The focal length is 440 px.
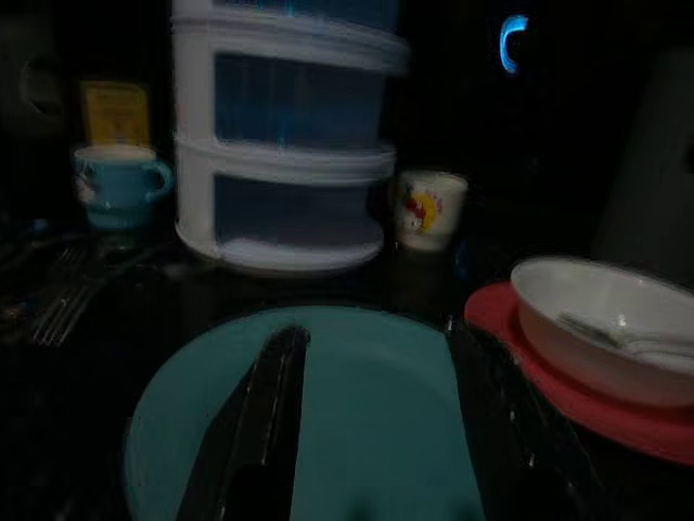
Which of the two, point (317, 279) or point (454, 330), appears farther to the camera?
point (317, 279)

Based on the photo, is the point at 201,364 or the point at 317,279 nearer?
the point at 201,364

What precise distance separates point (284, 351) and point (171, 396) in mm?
178

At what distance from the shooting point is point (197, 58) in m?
0.36

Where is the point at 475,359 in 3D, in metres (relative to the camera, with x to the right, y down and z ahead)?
(0.026, 0.021, 0.092)

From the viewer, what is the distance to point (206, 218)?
41.3 centimetres

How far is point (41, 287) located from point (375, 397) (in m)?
0.27

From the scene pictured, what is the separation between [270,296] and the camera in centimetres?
38.3

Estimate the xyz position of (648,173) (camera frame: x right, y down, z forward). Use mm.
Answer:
(283, -80, 414)

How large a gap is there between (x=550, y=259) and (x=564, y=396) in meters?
0.13

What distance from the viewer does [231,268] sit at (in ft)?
1.38

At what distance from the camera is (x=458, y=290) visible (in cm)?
43.1

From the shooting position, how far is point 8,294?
1.073 ft

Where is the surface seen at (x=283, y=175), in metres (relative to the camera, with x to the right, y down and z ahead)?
(-0.058, -0.072, 0.386)

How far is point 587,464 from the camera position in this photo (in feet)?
0.21

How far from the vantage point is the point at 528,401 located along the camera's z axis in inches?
3.00

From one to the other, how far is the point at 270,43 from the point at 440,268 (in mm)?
275

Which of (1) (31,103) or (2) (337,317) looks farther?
(1) (31,103)

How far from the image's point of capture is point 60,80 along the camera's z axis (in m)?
0.47

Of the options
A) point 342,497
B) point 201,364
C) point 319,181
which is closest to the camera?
point 342,497

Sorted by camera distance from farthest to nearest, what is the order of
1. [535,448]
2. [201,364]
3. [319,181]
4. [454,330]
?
[319,181], [201,364], [454,330], [535,448]

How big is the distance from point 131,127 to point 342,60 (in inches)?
11.40

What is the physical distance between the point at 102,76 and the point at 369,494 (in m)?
0.52
